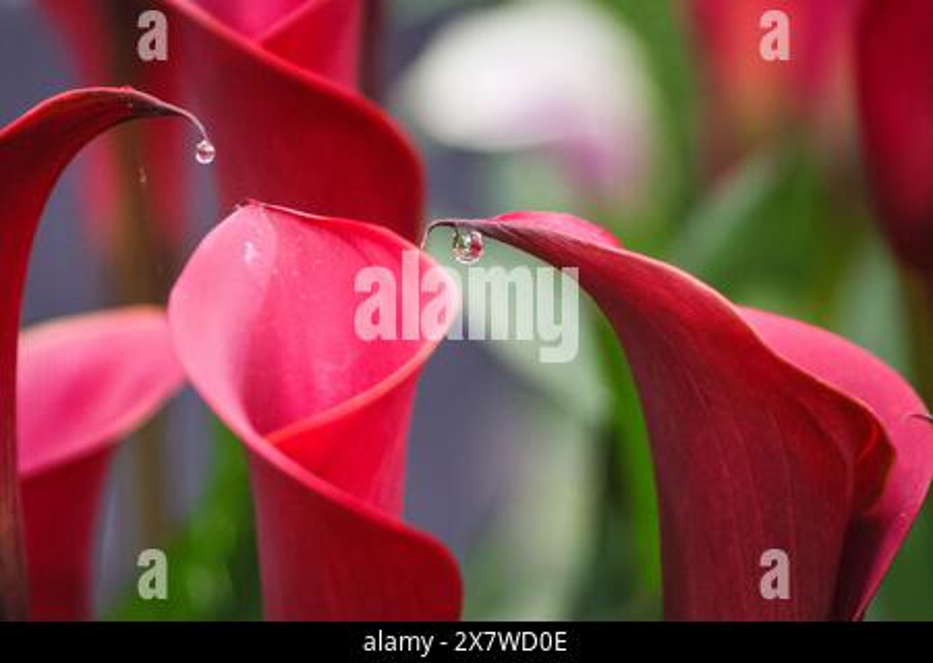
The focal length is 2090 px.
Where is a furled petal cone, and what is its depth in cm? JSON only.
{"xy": [318, 411], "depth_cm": 37.7}
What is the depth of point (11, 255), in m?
0.354
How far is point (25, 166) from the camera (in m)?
0.342
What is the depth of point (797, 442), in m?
0.360
